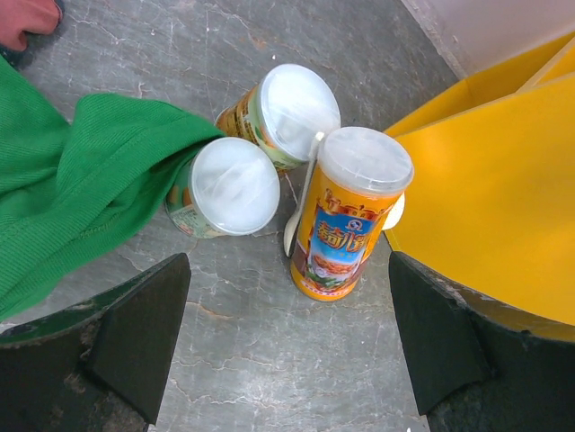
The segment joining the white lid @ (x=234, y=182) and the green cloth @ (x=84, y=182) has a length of 91 millimeters.
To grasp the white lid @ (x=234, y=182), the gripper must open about 67 millimeters.
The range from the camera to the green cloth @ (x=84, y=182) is 210 millimeters.
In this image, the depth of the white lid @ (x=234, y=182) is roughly 238 millimeters.
